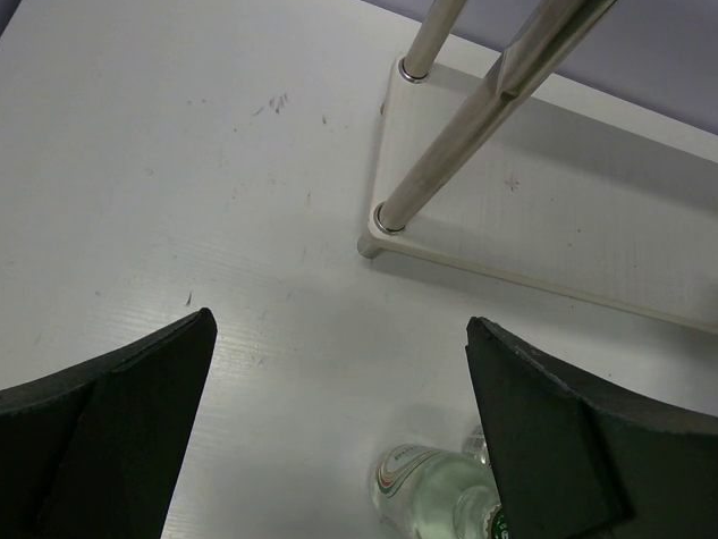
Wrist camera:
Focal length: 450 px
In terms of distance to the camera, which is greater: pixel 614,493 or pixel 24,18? Pixel 24,18
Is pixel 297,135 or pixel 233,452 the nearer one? Pixel 233,452
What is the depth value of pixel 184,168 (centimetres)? 40.2 cm
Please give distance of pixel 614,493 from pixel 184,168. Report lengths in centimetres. 41.1 cm
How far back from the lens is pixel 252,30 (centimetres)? 46.5 cm
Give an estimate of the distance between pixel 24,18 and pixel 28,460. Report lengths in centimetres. 49.7 cm
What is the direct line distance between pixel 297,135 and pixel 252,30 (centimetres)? 13.2 cm
